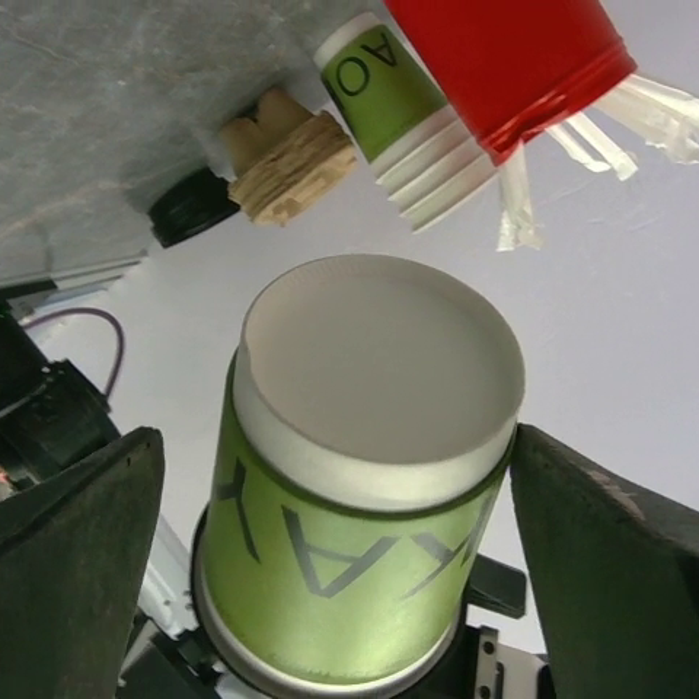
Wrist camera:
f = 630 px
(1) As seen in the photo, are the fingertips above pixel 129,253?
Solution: No.
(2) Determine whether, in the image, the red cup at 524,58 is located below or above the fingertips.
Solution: The red cup at 524,58 appears above the fingertips in the image.
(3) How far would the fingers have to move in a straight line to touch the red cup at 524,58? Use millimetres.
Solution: About 304 millimetres straight-line.
